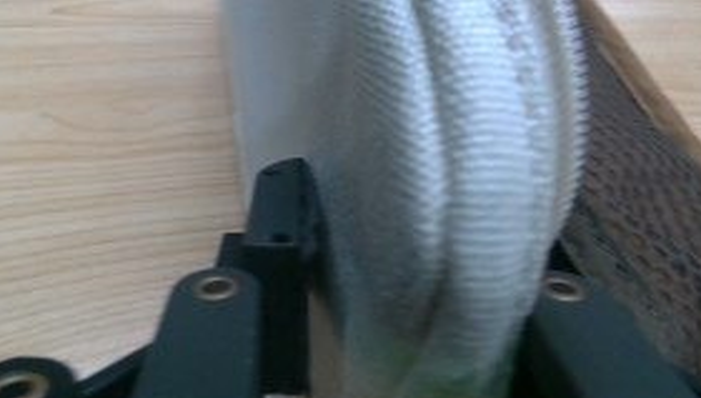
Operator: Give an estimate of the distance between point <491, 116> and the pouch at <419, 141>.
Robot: 10 millimeters
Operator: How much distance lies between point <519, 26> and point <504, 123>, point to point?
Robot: 14 millimeters
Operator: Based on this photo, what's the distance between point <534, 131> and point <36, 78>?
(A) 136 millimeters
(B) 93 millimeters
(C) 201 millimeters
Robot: C
